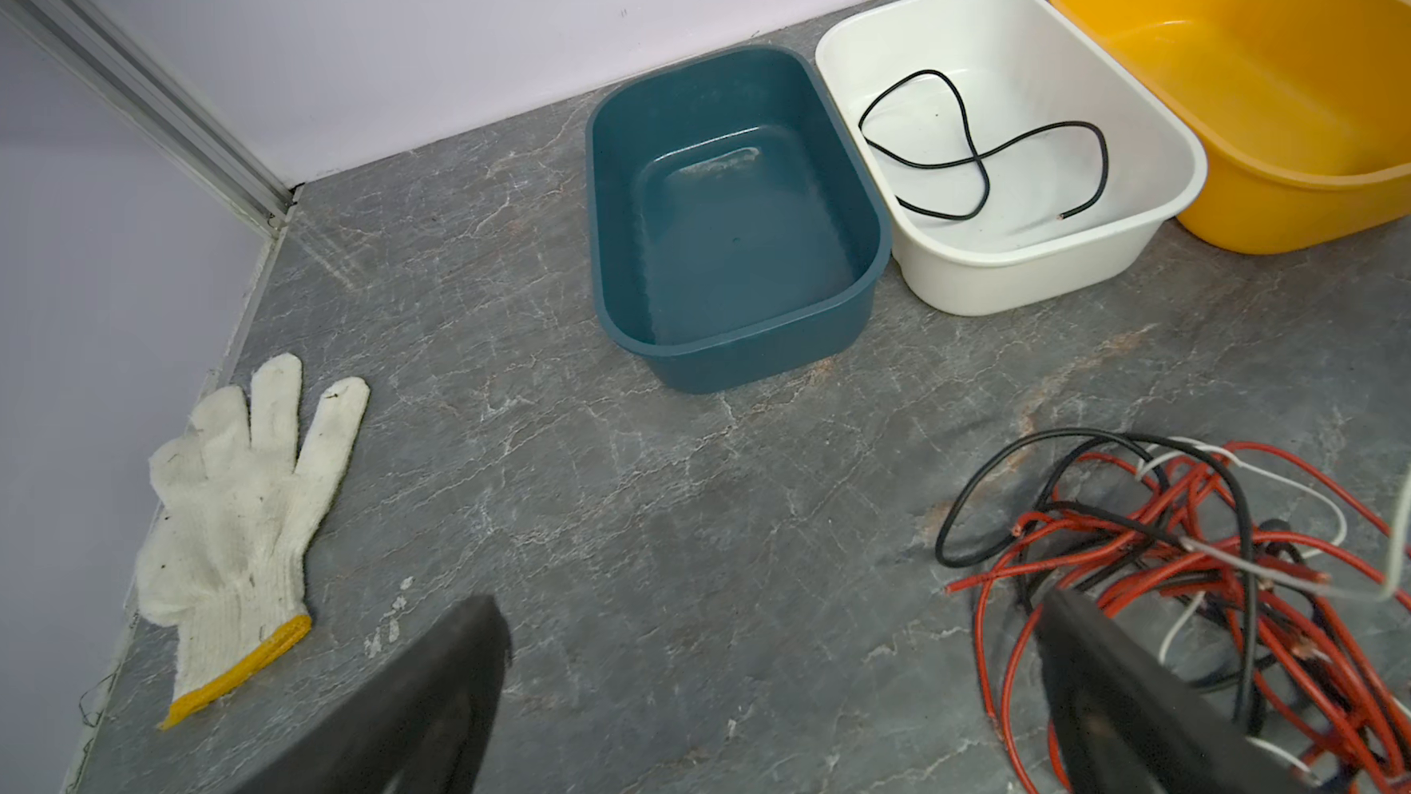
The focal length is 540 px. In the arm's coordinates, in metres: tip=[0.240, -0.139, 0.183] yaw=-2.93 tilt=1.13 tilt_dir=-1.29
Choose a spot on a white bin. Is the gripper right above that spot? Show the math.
White bin: pixel (1029, 71)
Spot straight below the gripper: (814, 712)
Offset right in the picture ≈ 0.187 m
Offset up in the picture ≈ 0.357 m
Picture right, in the arm's axes = (cos(yaw), sin(yaw)) = (cos(-2.93), sin(-2.93)) = (-0.978, -0.210)
Picture up, in the arm's axes = (-sin(yaw), cos(yaw)) = (0.210, -0.978)
Move = offset right × picture right + offset up × picture up = 0.187 × (-0.978, -0.210) + 0.357 × (0.210, -0.978) = (-0.108, -0.388) m
New position = tip + move = (0.240, -0.139) + (-0.108, -0.388) = (0.132, -0.527) m
Distance to move = √((-0.108)² + (-0.388)²) = 0.403 m
Lined up (within 0.02 m)? 0.403 ≥ 0.02, so no
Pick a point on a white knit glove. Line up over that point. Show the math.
White knit glove: pixel (247, 494)
Spot straight below the gripper: (814, 712)
Offset right in the picture ≈ -0.342 m
Offset up in the picture ≈ 0.111 m
Picture right, in the arm's axes = (cos(yaw), sin(yaw)) = (cos(-2.93), sin(-2.93)) = (-0.978, -0.210)
Picture up, in the arm's axes = (-sin(yaw), cos(yaw)) = (0.210, -0.978)
Move = offset right × picture right + offset up × picture up = -0.342 × (-0.978, -0.210) + 0.111 × (0.210, -0.978) = (0.358, -0.037) m
New position = tip + move = (0.240, -0.139) + (0.358, -0.037) = (0.598, -0.176) m
Distance to move = √(0.358² + (-0.037)²) = 0.360 m
Lined up before moving (within 0.02 m)? 0.360 ≥ 0.02, so no
